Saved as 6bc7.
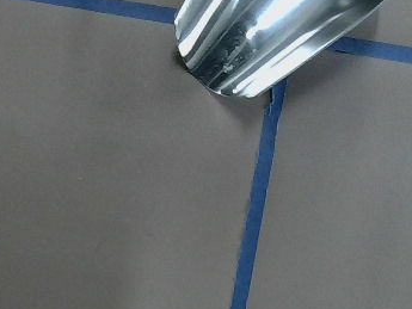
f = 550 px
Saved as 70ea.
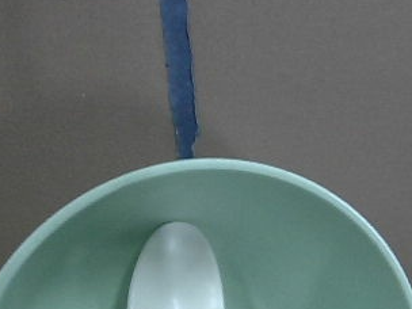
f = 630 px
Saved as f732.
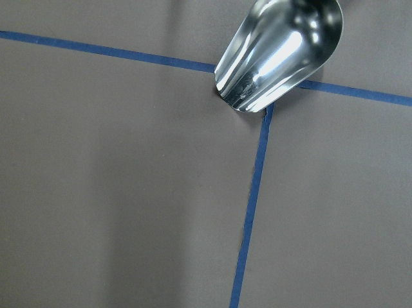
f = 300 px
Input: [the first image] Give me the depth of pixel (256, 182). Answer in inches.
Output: The camera is 13.9 inches from pixel (256, 182).
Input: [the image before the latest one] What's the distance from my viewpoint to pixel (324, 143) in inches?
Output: 9.3 inches, roughly.
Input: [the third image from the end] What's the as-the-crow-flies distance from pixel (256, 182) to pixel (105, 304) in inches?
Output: Best guess: 4.9 inches.
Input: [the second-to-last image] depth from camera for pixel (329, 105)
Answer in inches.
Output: 9.3 inches or so.
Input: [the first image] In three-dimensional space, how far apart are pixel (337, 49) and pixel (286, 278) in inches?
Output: About 5.8 inches.
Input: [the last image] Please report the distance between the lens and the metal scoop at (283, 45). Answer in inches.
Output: The camera is 13.0 inches from the metal scoop at (283, 45).
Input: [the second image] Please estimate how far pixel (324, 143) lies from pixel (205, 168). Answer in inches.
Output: About 2.9 inches apart.
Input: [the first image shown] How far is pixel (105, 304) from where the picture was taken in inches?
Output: I'd say 13.6 inches.
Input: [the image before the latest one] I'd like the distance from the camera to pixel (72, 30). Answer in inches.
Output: About 8.5 inches.
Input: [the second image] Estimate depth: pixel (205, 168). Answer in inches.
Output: 7.0 inches.
